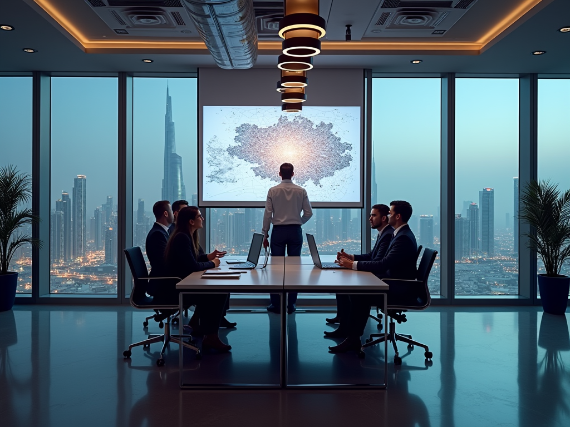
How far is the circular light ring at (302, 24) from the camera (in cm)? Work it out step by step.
Opposite edges: (279, 25), (326, 25)
True span ≈ 37.3 cm
Span in pixels = 326 - 279 = 47 px
Focal length ≈ 490 px
Depth = focal length · true span / span in pixels = 490 · 37.3 / 47 = 388.9 cm
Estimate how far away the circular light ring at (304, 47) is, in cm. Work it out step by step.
Opposite edges: (282, 47), (320, 47)
True span ≈ 32.1 cm
Span in pixels = 320 - 282 = 38 px
Depth = focal length · true span / span in pixels = 490 · 32.1 / 38 = 413.9 cm
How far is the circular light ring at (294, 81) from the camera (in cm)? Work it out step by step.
Opposite edges: (280, 81), (307, 81)
True span ≈ 28.7 cm
Span in pixels = 307 - 280 = 27 px
Depth = focal length · true span / span in pixels = 490 · 28.7 / 27 = 520.9 cm
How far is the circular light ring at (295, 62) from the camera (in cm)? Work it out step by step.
Opposite edges: (278, 61), (312, 65)
True span ≈ 32.7 cm
Span in pixels = √((312 - 278)² + (65 - 61)²) = 34 px
Depth = focal length · true span / span in pixels = 490 · 32.7 / 34 = 471.3 cm
